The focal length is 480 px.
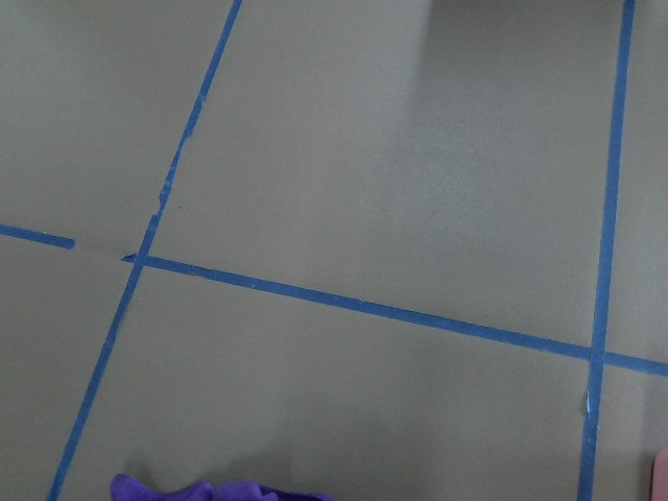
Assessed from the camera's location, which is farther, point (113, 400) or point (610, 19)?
point (610, 19)

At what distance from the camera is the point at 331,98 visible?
1.561 ft

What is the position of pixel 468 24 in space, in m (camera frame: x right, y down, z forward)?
(0.133, -0.225, 0.483)

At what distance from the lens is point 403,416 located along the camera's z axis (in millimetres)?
379

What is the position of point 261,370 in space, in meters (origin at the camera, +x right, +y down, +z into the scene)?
(-0.062, 0.101, 0.403)

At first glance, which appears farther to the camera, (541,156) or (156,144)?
(156,144)

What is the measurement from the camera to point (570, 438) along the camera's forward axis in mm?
360

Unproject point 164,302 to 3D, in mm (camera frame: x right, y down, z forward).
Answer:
(-153, 48, 431)

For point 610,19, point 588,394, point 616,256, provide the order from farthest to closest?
point 610,19
point 616,256
point 588,394

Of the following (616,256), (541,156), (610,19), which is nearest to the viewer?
(616,256)

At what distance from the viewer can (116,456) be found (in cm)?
39.5

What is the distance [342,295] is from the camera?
1.359ft

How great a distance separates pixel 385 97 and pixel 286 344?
25.3 centimetres

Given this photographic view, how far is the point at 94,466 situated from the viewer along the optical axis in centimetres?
39.4

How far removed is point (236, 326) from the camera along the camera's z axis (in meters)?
0.417

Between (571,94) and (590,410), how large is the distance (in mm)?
279

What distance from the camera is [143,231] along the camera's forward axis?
17.91 inches

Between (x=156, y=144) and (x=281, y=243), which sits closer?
(x=281, y=243)

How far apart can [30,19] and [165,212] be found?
314 millimetres

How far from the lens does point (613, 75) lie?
447 mm

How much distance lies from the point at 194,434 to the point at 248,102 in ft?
1.029

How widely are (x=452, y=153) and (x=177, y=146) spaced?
267 millimetres

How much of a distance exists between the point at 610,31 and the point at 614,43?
0.044ft
